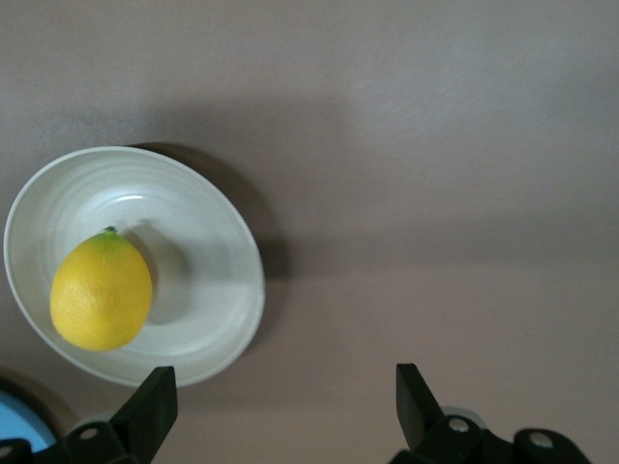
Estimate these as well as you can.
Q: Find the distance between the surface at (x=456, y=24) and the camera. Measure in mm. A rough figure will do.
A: Estimated at 232 mm.
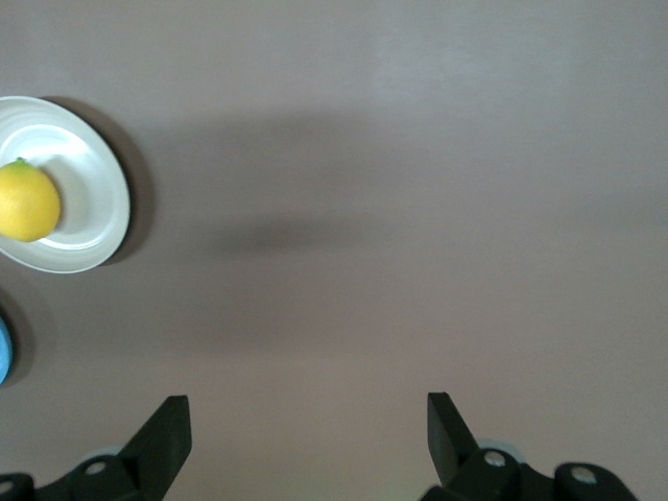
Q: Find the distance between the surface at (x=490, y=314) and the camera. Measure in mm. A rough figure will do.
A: Estimated at 484 mm.
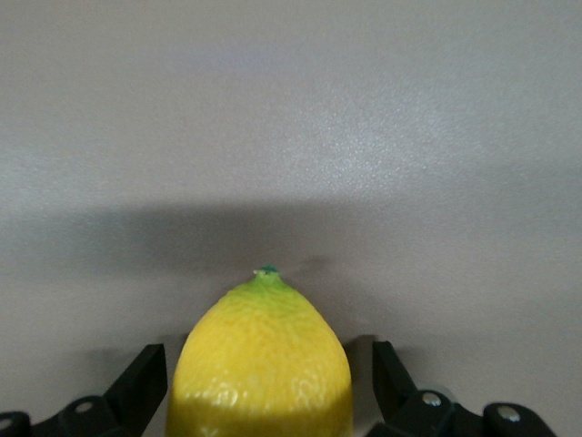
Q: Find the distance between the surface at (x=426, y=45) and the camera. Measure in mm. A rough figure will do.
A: Estimated at 140 mm.
